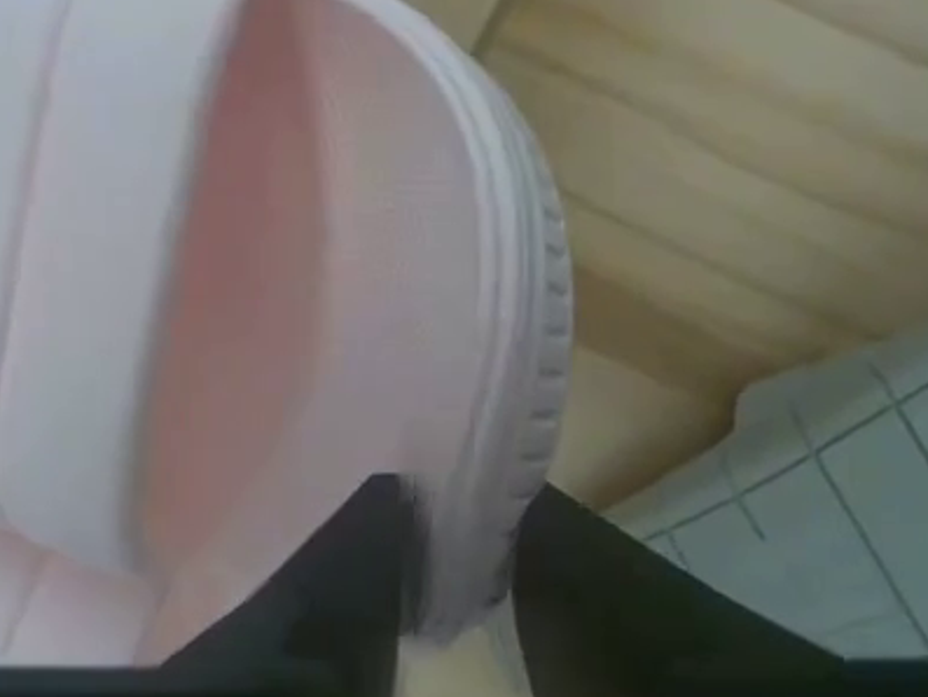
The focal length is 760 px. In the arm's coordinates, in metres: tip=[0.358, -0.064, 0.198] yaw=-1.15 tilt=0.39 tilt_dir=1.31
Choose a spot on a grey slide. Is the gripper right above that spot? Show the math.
Grey slide: at (905, 513)
Spot straight below the gripper: (461, 497)
Gap right in the image ≈ 0.101 m
Gap up in the image ≈ -0.035 m
Image right, in the arm's axes = (cos(yaw), sin(yaw)) = (cos(-1.15), sin(-1.15)) = (0.408, -0.913)
Image up, in the arm's axes = (-sin(yaw), cos(yaw)) = (0.913, 0.408)
Move = gap right × image right + gap up × image up = 0.101 × (0.408, -0.913) + (-0.035) × (0.913, 0.408) = (0.009, -0.106) m
Goal = tip + move = (0.358, -0.064) + (0.009, -0.106) = (0.367, -0.170) m
Length of the move = √(0.009² + (-0.106)²) = 0.106 m
Lined up (within 0.02 m)? 0.106 ≥ 0.02, so no
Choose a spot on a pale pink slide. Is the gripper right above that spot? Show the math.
Pale pink slide: at (106, 197)
Spot straight below the gripper: (461, 497)
Gap right in the image ≈ -0.053 m
Gap up in the image ≈ 0.043 m
Image right, in the arm's axes = (cos(yaw), sin(yaw)) = (cos(-1.15), sin(-1.15)) = (0.408, -0.913)
Image up, in the arm's axes = (-sin(yaw), cos(yaw)) = (0.913, 0.408)
Move = gap right × image right + gap up × image up = -0.053 × (0.408, -0.913) + 0.043 × (0.913, 0.408) = (0.018, 0.066) m
Goal = tip + move = (0.358, -0.064) + (0.018, 0.066) = (0.376, 0.002) m
Length of the move = √(0.018² + 0.066²) = 0.068 m
Lined up (within 0.02 m)? 0.068 ≥ 0.02, so no
